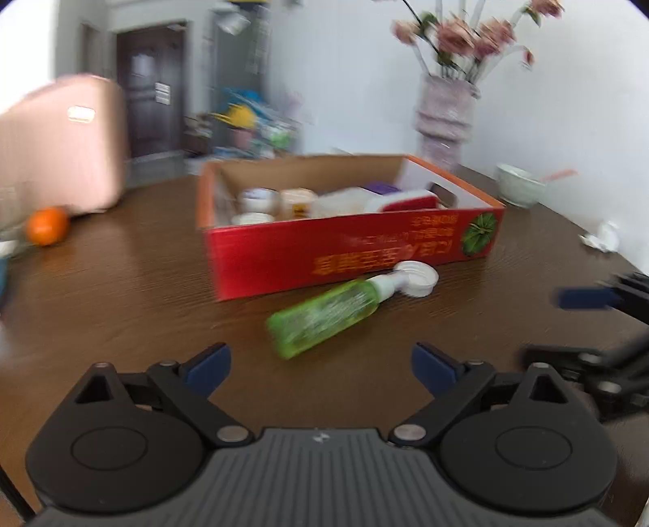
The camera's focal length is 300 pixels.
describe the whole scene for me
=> A dark brown tabletop holds an open red cardboard box with several containers inside, and a green bottle with a white top lies in front of it. Behind the box are a vase of pink flowers and a small bowl, with an orange round object and a pink case-like object off to the left. Black gripper jaws with blue pads are at the bottom, and part of another black device shows at the right edge.
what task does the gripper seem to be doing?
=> It looks like it's moving small bottles and containers into or out of the open box.
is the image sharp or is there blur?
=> Noticeable motion blur, especially toward the sides.
Give the depth of point <190, 113> relative to the camera. In millimetres, please.
=> 3711 millimetres.
